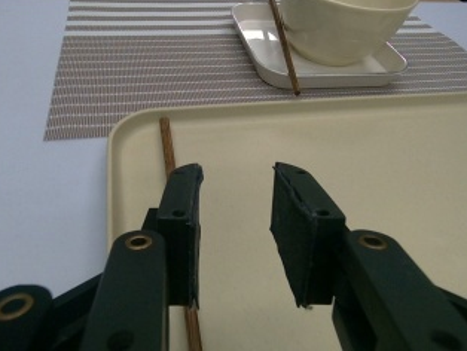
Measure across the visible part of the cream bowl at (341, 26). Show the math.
Real span ~ 9.3 cm
Edges: (286, 29), (396, 29)
Span in the image = 396 - 286 = 110 px
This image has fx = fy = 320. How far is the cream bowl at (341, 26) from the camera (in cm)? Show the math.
Distance from the camera = focal length * real span / span in the image = 320 * 9.3 / 110 = 27.1 cm
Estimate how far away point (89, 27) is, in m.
0.335
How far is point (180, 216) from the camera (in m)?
0.078
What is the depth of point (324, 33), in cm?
27.8
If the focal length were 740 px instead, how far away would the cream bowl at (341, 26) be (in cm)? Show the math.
Distance from the camera = focal length * real span / span in the image = 740 * 9.3 / 110 = 62.6 cm
